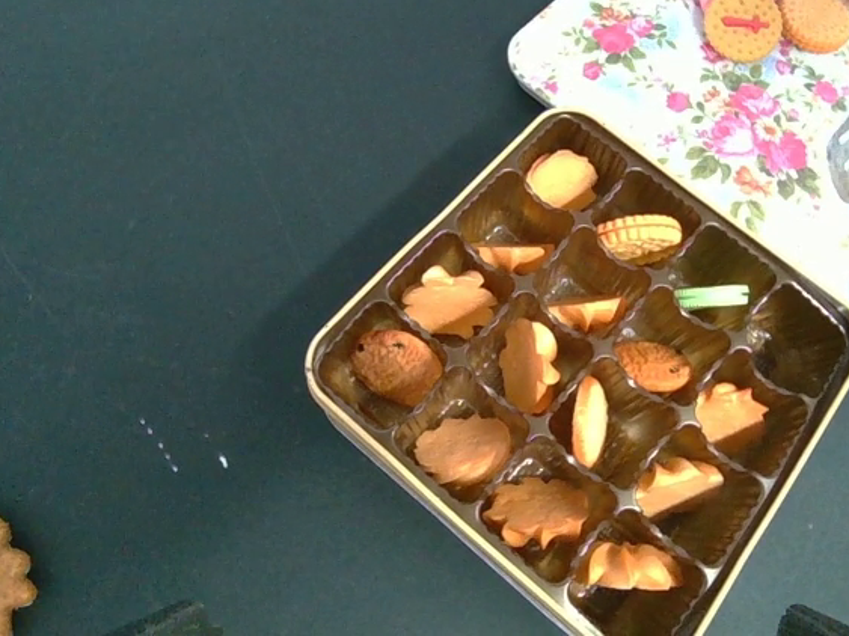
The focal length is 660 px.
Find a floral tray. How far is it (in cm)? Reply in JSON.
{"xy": [735, 122], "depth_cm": 38.4}
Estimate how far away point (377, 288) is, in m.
0.268
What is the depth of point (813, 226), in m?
0.363
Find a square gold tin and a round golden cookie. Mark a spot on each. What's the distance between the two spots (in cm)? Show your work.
Square gold tin: pixel (778, 345), depth ≈ 31.9 cm
Round golden cookie: pixel (744, 17), depth ≈ 39.8 cm
Difference in the image plane ≈ 19.3 cm
Depth difference = 39.8 - 31.9 = 7.9 cm
Total distance = sqrt(difference in the image plane^2 + depth difference^2) = sqrt(19.3^2 + 7.9^2) = 20.9 cm
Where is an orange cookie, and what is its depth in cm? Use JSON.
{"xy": [815, 14], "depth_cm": 41.2}
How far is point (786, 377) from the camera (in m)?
0.306
